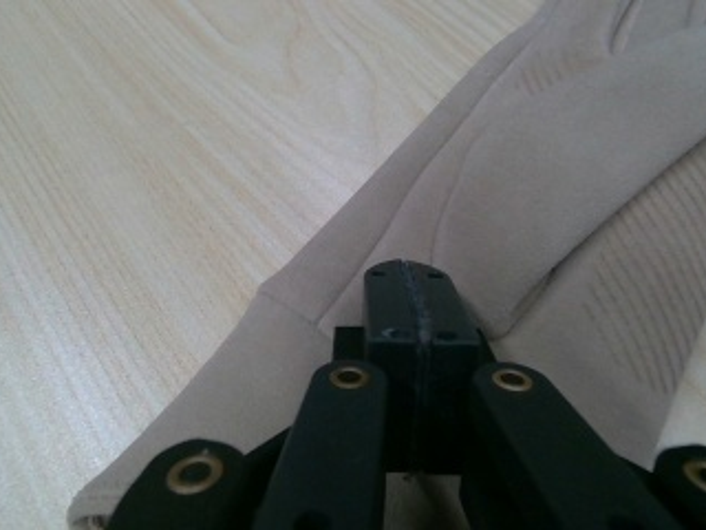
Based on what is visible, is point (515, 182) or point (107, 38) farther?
point (107, 38)

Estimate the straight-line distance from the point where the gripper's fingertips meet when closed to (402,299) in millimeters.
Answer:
25

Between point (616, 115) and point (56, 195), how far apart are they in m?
0.159

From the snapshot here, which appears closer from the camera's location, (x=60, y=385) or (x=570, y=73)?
(x=60, y=385)

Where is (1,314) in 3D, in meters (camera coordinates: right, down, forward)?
(-0.089, 0.013, 0.121)

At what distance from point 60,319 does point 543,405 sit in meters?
0.114

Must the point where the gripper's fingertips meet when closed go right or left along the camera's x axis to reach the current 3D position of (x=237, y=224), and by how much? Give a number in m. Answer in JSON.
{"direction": "left", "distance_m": 0.041}

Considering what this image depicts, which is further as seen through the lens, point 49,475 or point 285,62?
point 285,62

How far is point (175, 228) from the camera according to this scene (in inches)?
5.19

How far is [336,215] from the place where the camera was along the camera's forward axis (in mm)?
129

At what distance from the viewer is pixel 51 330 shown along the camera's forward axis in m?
0.119

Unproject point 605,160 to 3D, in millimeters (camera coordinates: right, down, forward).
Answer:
(64, -26, 120)

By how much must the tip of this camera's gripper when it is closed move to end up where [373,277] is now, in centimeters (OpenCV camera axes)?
(-0.5, -0.4, -1.7)

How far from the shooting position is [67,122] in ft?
0.492

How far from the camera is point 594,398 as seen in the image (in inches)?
3.56

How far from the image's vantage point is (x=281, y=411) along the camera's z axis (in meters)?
0.090

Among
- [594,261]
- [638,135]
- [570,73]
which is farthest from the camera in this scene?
[570,73]

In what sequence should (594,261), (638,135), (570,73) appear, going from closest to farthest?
(594,261) < (638,135) < (570,73)

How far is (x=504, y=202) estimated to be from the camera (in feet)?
0.382

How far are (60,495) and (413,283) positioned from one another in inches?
3.46

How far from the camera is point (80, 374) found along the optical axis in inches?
4.49

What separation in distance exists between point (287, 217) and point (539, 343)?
73 millimetres

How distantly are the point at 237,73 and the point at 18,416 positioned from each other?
116mm

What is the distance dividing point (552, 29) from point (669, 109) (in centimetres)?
5.3

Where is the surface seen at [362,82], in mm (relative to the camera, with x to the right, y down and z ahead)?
(3, -59, 155)

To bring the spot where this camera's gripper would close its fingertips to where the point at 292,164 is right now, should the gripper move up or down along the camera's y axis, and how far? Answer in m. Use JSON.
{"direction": "up", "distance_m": 0.036}

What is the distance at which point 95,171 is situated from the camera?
5.55 inches
